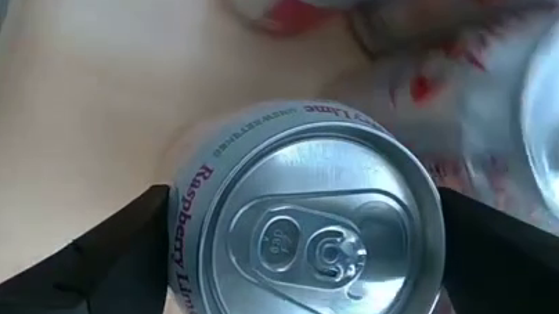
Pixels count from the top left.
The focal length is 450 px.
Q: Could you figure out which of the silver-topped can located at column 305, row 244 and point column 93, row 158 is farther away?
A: Point column 93, row 158
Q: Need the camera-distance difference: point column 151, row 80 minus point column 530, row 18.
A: Roughly 75 millimetres
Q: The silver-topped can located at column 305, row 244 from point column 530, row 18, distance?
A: Roughly 91 millimetres
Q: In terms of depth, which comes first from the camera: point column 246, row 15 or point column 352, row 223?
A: Point column 352, row 223
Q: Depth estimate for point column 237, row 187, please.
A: Roughly 86 millimetres
